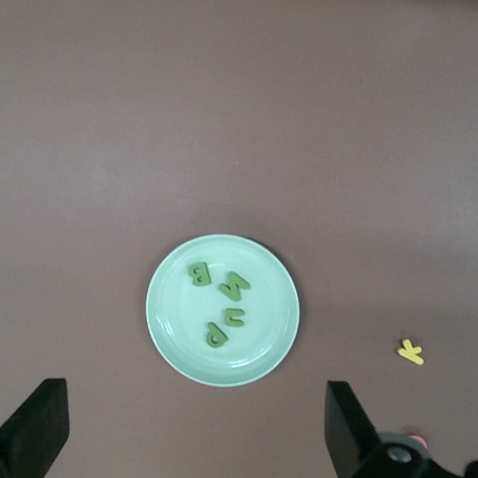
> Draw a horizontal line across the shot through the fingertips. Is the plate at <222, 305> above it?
yes
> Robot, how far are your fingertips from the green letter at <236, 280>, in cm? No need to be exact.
42
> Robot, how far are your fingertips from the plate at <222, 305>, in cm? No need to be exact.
43
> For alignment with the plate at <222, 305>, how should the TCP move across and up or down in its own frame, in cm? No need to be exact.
right 1, down 6
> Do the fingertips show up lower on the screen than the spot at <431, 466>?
no
